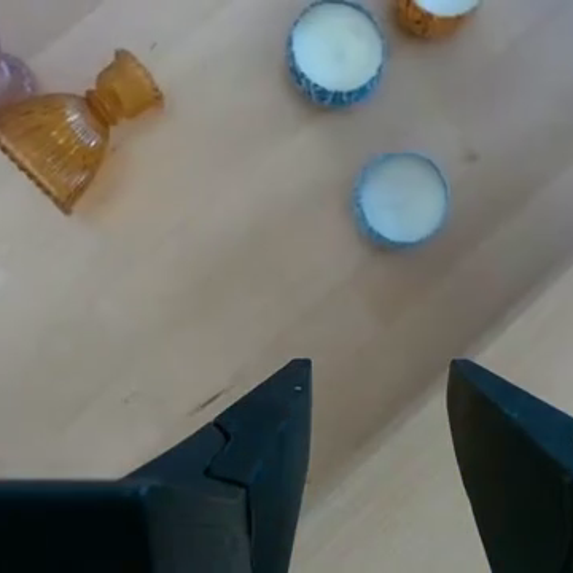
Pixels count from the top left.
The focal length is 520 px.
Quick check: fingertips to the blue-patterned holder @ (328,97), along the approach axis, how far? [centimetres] It's 24.6 centimetres.
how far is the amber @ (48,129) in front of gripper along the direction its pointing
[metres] Roughly 0.196 metres.
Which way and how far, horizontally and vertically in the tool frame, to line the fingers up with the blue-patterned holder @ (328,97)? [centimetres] Move 1.3 centimetres to the left and 6.0 centimetres up.
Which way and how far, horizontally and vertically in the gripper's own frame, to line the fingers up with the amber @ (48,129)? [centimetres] To line the gripper up with the amber @ (48,129) in its own frame, it should move 16.5 centimetres to the left and 4.3 centimetres up.
